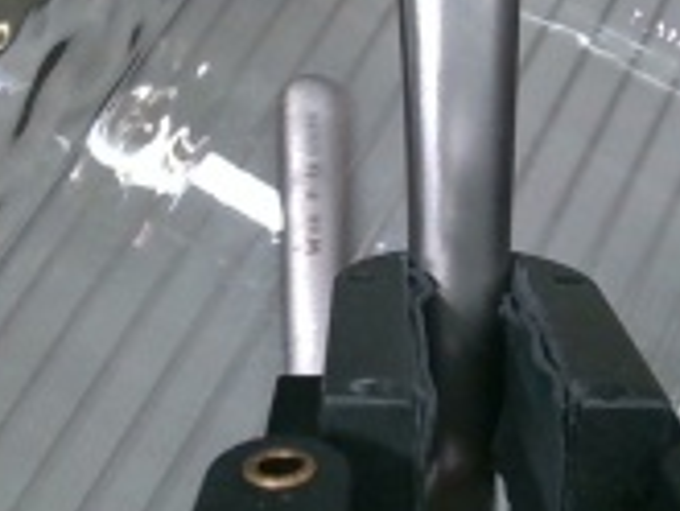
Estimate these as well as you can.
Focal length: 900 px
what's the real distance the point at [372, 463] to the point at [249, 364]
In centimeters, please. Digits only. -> 9.6
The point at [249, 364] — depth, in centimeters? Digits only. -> 16.7
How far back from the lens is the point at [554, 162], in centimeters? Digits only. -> 18.3
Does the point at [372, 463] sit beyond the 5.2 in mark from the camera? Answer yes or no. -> No
